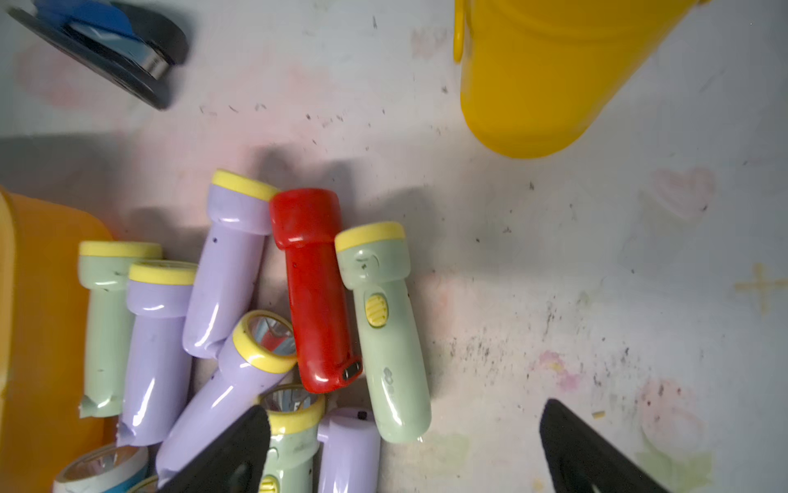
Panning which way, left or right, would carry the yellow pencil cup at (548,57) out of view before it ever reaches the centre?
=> Left
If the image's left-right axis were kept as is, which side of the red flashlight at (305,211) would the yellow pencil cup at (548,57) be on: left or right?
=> Right
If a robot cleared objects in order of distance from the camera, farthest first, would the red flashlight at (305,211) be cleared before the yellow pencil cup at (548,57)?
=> Yes
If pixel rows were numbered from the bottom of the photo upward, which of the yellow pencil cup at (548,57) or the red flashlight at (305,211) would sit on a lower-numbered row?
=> The red flashlight
